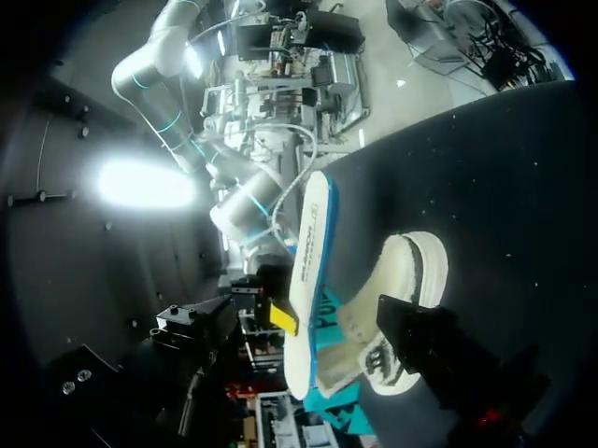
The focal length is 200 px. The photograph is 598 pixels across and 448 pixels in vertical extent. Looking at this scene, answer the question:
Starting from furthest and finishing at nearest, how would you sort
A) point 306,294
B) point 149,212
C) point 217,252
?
point 217,252 > point 149,212 > point 306,294

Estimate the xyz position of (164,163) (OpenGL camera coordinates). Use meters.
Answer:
(-2.835, 1.344, -3.088)

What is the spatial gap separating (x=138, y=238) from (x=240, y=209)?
3.203m

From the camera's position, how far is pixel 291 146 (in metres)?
1.249

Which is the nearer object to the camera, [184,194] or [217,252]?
[184,194]

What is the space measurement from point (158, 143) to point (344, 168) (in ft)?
13.129

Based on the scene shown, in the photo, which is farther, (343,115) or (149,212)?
(149,212)

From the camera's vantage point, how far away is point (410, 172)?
22.1cm

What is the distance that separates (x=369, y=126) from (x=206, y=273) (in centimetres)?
592.8

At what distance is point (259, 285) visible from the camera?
257mm

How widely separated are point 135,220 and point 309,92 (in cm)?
312.5

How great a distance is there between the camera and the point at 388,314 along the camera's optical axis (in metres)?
0.087

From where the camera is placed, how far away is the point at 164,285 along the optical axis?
3.095m

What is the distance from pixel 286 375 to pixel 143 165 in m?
3.685

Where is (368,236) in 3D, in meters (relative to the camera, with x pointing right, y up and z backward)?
(0.118, -0.012, -0.355)

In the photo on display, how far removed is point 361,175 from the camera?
360 mm

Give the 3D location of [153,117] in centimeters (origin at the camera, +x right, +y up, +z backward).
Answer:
(-40.9, 30.5, -34.7)

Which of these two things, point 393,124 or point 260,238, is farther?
point 393,124

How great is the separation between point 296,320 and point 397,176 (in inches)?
8.88

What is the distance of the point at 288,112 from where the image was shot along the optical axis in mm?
3459

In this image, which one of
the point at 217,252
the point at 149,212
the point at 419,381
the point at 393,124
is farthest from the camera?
the point at 217,252

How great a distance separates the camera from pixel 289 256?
0.357m

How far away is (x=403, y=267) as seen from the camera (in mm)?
180
